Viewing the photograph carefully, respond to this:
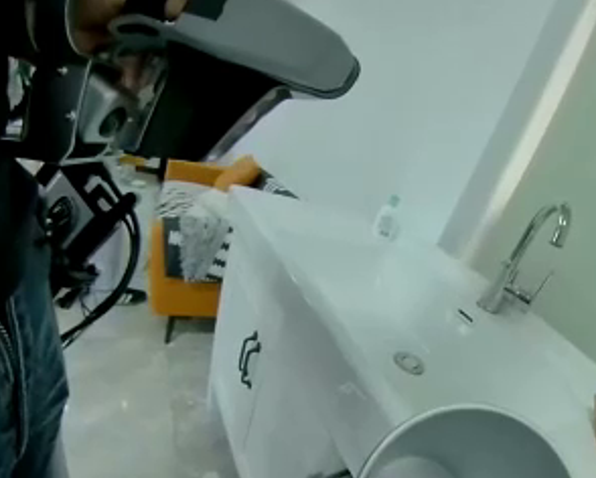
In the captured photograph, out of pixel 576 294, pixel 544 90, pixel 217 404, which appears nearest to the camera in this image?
pixel 576 294

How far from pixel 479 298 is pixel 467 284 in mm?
56

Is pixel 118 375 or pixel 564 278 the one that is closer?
pixel 564 278

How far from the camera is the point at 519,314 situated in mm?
509

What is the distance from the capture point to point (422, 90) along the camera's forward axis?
100.7cm

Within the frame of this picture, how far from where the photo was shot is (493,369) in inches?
15.42

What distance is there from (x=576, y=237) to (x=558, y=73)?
0.497 m

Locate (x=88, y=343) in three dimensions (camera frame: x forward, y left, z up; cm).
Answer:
(110.7, 86.8, -36.2)

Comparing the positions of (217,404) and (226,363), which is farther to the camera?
(217,404)

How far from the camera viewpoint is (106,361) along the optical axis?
3.442 feet

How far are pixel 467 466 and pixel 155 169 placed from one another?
386.0 cm

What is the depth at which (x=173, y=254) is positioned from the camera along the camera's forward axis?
1106 mm

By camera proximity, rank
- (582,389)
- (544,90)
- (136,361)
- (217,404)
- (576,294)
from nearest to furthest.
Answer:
(582,389), (576,294), (544,90), (217,404), (136,361)

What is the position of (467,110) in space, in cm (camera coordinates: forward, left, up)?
(80.9, -46.6, 40.3)

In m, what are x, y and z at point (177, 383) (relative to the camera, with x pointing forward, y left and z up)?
(1.040, 0.474, -0.511)

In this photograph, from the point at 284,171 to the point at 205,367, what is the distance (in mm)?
1298

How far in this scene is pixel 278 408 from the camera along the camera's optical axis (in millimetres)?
454

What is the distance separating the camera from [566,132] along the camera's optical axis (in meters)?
0.654

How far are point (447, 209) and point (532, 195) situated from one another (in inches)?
9.99

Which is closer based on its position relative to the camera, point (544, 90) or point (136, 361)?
point (544, 90)

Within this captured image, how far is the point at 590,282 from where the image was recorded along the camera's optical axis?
517 mm

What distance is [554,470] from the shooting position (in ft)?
0.212

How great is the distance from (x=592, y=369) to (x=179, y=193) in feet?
7.182
